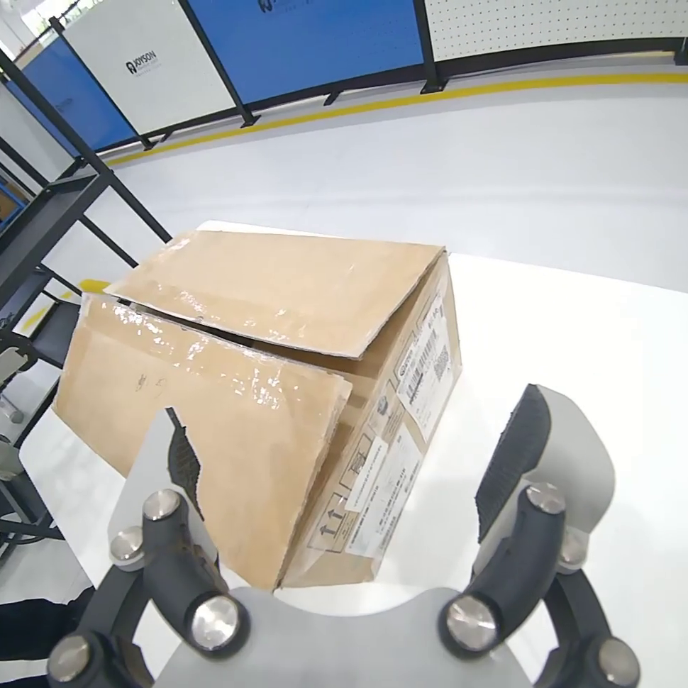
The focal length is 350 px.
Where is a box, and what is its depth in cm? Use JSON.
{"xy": [264, 378], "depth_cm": 20.5}
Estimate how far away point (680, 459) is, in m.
0.264
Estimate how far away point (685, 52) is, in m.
1.326
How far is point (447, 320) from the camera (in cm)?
28.5
